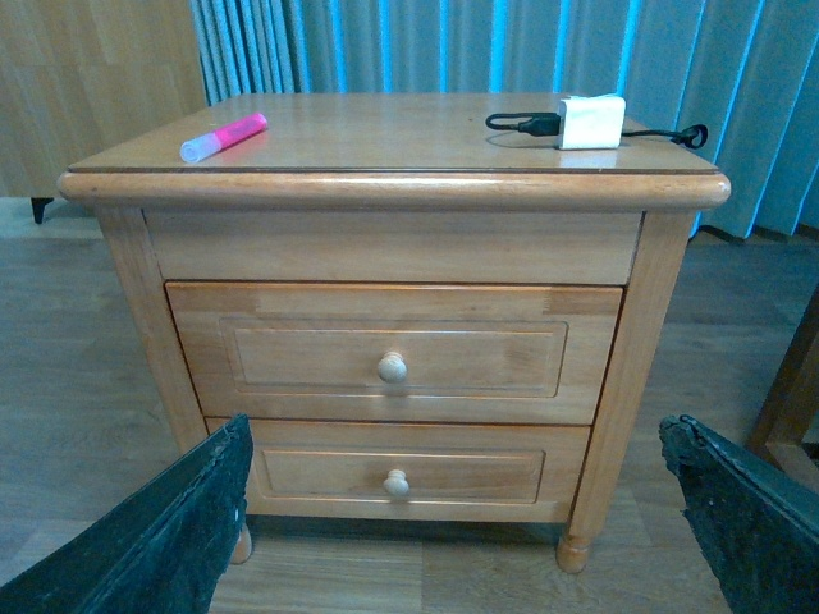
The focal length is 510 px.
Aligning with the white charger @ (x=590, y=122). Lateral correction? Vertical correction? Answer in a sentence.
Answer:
To line the gripper up with the white charger @ (x=590, y=122), it should move 131 millimeters right and 1 millimeter up.
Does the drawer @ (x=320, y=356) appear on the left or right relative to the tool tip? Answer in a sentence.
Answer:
In this image, the drawer @ (x=320, y=356) sits on the gripper's left.
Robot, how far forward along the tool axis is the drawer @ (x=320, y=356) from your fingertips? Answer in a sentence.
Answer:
Depth-wise, along the approach, the drawer @ (x=320, y=356) lies in front of the fingers by 295 millimeters.
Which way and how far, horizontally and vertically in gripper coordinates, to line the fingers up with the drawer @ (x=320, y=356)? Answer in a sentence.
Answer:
The sideways and vertical offset from the gripper's axis to the drawer @ (x=320, y=356) is 88 millimeters left and 188 millimeters down.
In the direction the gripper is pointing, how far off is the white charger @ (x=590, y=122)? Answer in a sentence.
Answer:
The along-axis distance from the fingertips to the white charger @ (x=590, y=122) works out to 340 millimeters.
